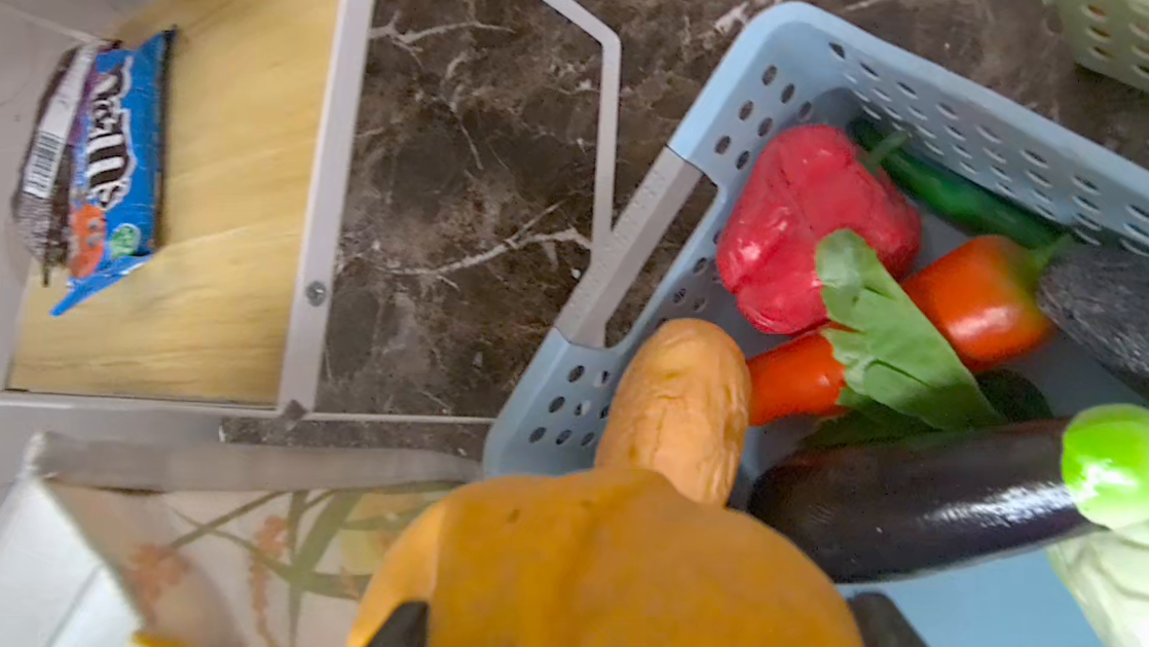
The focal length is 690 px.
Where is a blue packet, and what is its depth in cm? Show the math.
Position in the image: (115, 136)
Opposite edges: (103, 288), (131, 50)
Span in the image = √((131 − 103)² + (288 − 50)²) = 240 px
Physical span ≈ 10.8 cm
Depth = focal length × physical span / span in the image = 690 × 10.8 / 240 = 31.1 cm
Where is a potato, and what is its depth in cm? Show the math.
Position in the image: (677, 423)
Opposite edges: (620, 384), (746, 426)
Span in the image = √((746 − 620)² + (426 − 384)²) = 133 px
Physical span ≈ 4.7 cm
Depth = focal length × physical span / span in the image = 690 × 4.7 / 133 = 24.4 cm
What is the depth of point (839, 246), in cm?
23.8
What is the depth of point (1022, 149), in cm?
20.0
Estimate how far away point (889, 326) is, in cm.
23.3
